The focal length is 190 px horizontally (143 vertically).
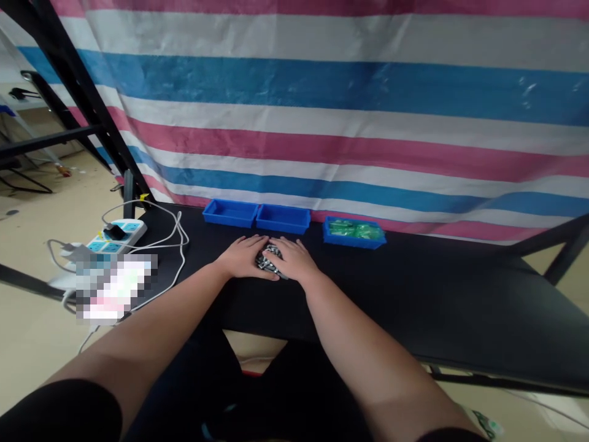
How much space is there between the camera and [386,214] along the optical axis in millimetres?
593

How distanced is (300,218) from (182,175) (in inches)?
14.17

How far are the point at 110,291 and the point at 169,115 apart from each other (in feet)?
1.516

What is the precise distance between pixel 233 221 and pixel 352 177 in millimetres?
340

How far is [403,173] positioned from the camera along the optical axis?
0.479 meters

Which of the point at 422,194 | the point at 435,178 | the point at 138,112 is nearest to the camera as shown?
the point at 138,112

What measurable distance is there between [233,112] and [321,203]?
1.181 ft

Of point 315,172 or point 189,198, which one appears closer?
point 315,172

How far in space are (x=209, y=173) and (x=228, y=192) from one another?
8.6 centimetres

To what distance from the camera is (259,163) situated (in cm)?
44.4

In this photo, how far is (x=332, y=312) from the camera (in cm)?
33.9

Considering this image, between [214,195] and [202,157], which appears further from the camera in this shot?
[214,195]

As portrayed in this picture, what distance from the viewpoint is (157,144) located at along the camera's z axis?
39.5 centimetres

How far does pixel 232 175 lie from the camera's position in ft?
1.575

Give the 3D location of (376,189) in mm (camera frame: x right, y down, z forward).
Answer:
(196, -102, 521)

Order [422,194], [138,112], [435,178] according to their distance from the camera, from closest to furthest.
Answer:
[138,112] → [435,178] → [422,194]

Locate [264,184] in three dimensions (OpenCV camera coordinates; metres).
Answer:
(-0.083, -0.128, 0.507)

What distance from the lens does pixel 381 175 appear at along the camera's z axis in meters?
0.483

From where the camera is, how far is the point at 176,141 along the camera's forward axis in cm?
38.5

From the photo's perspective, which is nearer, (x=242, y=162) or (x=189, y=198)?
(x=242, y=162)

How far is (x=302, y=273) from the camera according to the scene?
1.321 ft

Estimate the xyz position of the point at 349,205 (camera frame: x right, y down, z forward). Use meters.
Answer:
(0.147, -0.057, 0.576)

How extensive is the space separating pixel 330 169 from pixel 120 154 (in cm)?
51.9
